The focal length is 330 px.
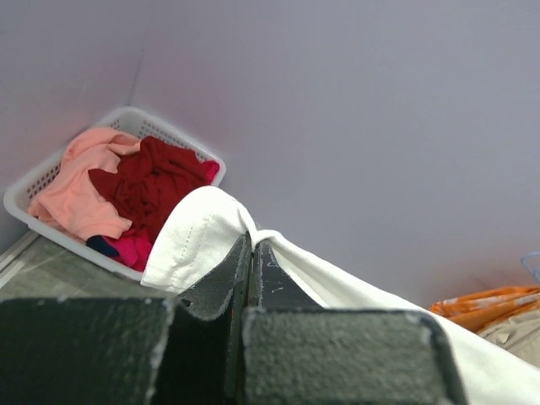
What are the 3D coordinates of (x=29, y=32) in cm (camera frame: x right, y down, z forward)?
(-27.3, -19.6, 37.2)

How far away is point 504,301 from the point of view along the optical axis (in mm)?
693

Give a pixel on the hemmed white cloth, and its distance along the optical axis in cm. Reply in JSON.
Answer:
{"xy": [198, 236], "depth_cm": 17.0}

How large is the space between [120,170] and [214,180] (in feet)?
0.625

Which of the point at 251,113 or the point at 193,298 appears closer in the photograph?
the point at 193,298

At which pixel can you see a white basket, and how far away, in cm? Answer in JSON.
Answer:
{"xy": [21, 207], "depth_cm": 50.1}

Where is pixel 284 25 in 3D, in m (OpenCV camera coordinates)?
(0.026, -0.295, 0.542)

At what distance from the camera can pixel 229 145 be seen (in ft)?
2.390

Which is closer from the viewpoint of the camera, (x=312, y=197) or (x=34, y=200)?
(x=34, y=200)

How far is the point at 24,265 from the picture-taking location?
0.539 meters

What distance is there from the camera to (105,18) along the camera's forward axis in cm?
48.1

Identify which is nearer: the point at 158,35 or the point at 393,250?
the point at 158,35

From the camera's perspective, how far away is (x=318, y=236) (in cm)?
82.6

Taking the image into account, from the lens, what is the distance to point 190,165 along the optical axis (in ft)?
2.232

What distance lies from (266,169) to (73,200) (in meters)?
0.383

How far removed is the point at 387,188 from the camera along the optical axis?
2.244 feet

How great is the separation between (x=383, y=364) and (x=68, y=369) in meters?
0.029

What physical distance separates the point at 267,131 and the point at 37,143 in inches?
15.76

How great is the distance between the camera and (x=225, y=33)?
22.69 inches
